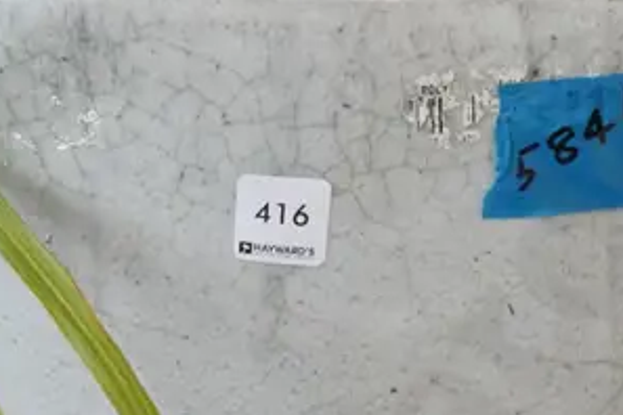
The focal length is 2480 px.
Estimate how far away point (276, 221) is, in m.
0.85
